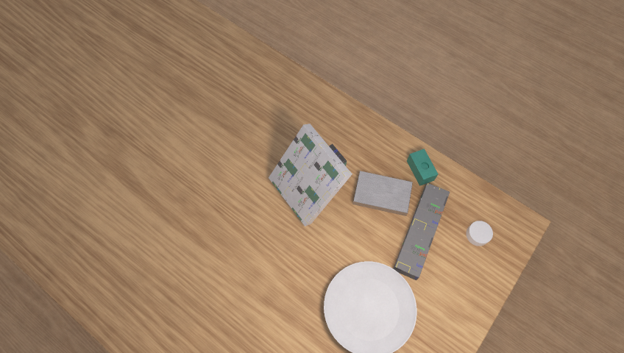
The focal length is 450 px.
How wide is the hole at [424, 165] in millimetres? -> 20
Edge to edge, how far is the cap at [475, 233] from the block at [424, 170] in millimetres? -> 138
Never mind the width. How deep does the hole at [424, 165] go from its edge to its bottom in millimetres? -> 7
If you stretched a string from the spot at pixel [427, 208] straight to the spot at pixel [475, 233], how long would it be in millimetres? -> 122
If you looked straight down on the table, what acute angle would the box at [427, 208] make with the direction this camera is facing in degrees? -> 24
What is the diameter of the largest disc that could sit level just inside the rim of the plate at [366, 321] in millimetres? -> 196
